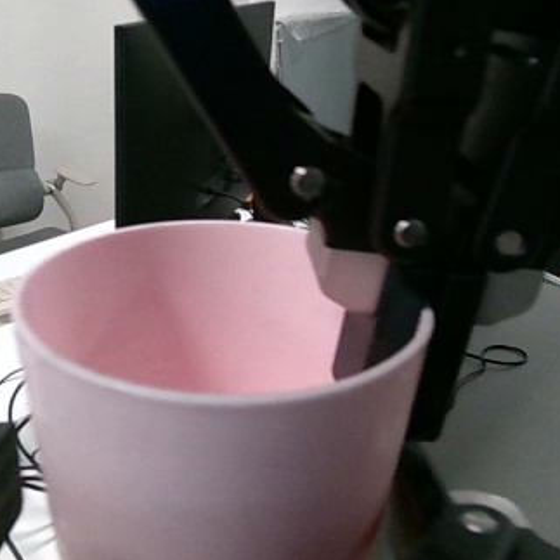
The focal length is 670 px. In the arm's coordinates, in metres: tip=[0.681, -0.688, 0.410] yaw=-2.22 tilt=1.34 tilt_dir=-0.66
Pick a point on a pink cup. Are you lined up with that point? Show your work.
Pink cup: at (221, 474)
Going straight down, the gripper lands at: (200, 467)
Gap right in the image ~ 0.006 m
Gap up in the image ~ -0.062 m
Image right, in the arm's axes = (cos(yaw), sin(yaw)) = (cos(-2.22), sin(-2.22)) = (-0.605, -0.797)
Image up, in the arm's axes = (-sin(yaw), cos(yaw)) = (0.797, -0.605)
Move = gap right * image right + gap up * image up = 0.006 * (-0.605, -0.797) + (-0.062) * (0.797, -0.605) = (-0.053, 0.033) m
Target = tip + move = (0.681, -0.688) + (-0.053, 0.033) = (0.628, -0.655) m
Length of the move = sqrt((-0.053)**2 + 0.033**2) = 0.062 m
Lined up (within 0.02 m)? 0.062 >= 0.02, so no
